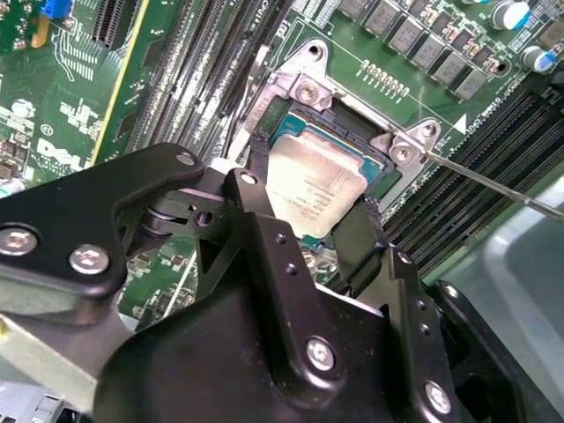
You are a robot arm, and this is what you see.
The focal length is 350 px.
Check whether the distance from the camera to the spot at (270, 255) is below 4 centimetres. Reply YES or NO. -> NO
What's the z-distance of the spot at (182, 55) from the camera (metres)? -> 0.130 metres
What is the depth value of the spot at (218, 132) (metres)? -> 0.146 metres
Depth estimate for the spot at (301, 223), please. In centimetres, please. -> 15.7 centimetres
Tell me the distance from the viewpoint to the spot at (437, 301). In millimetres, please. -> 109 millimetres
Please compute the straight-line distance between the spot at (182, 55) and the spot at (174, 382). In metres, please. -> 0.115 metres
